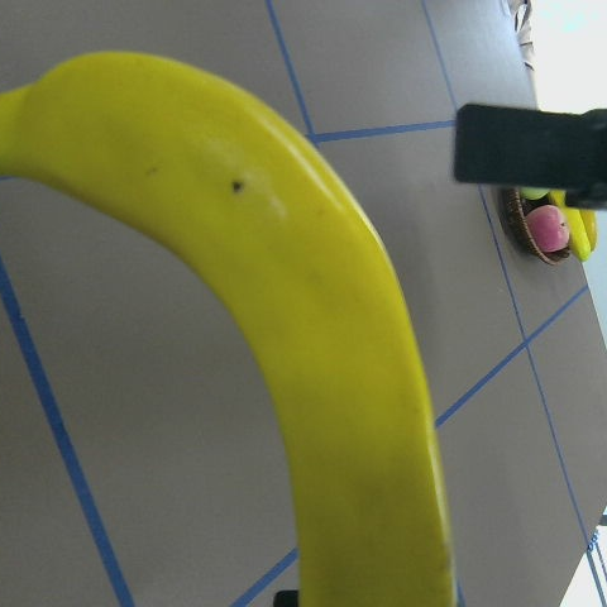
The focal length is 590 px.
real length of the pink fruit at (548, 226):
8.5 centimeters
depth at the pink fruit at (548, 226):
105.5 centimeters
